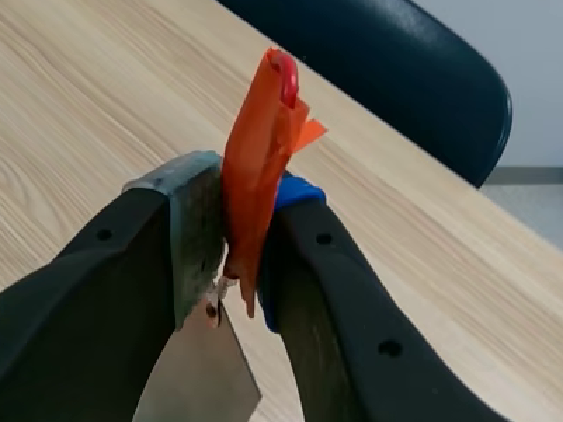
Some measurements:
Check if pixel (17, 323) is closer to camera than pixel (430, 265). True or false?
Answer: true
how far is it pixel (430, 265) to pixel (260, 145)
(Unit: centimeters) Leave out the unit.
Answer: 36.9
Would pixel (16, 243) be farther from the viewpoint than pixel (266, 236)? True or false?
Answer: true
